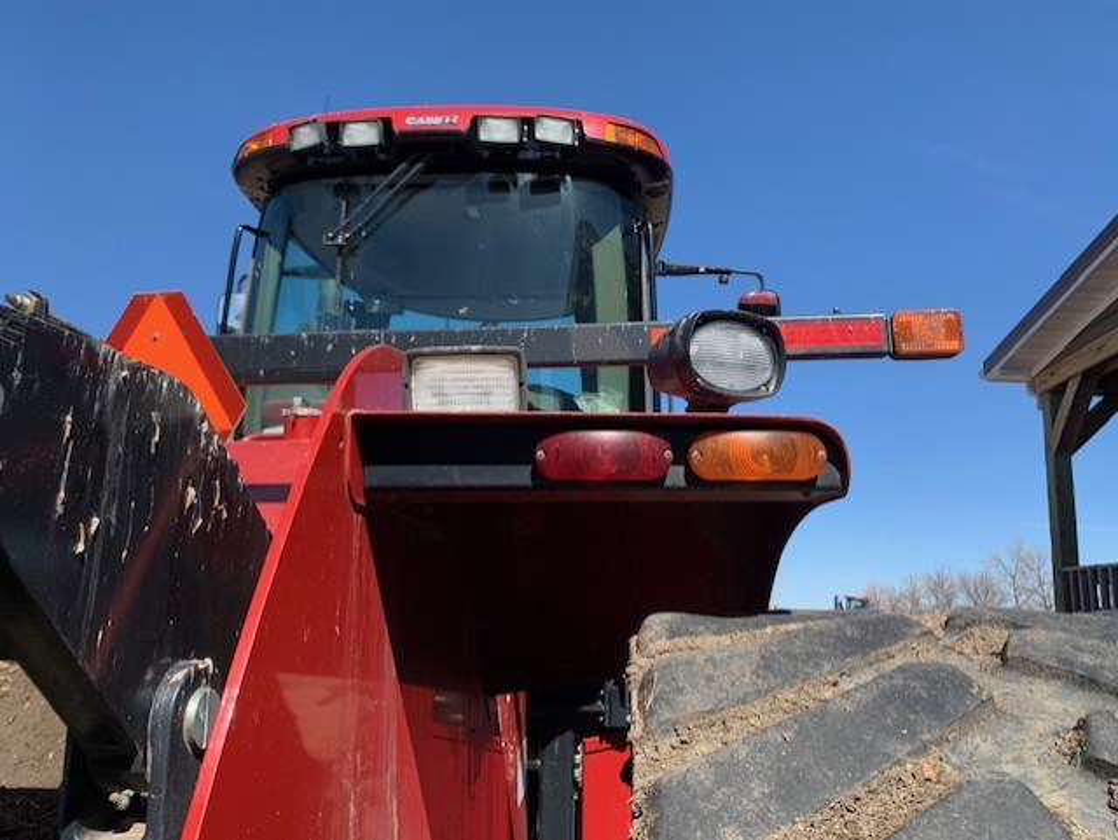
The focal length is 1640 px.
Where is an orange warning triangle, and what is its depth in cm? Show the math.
Position in the image: (179, 353)
Opposite edges: (130, 301), (240, 418)
Apparent span = √((240 - 130)² + (418 - 301)²) = 161 px
Real span ≈ 36.7 cm
Depth = focal length · real span / apparent span = 1640 · 36.7 / 161 = 373.8 cm
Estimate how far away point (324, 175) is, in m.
5.203
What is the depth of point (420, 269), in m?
4.982
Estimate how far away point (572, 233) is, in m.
5.063
